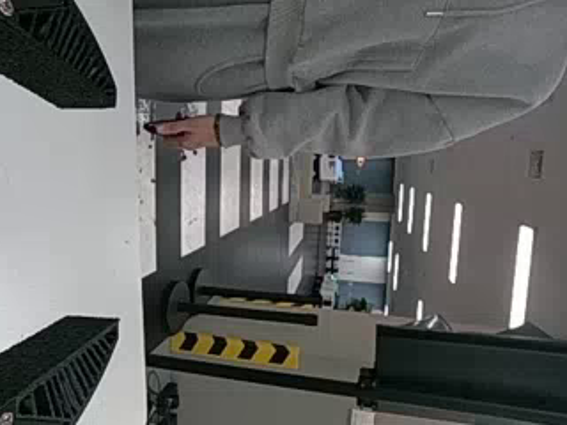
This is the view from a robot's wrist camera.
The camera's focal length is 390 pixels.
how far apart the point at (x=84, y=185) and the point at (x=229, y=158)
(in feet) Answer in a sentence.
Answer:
It's about 9.5 feet.
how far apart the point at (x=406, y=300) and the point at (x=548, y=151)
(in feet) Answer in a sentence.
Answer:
It's about 24.1 feet.
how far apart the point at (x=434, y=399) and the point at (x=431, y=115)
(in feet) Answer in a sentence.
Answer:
It's about 3.6 feet.
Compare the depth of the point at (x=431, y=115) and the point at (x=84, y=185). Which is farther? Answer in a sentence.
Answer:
That's the point at (x=431, y=115).
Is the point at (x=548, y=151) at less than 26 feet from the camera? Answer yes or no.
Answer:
yes
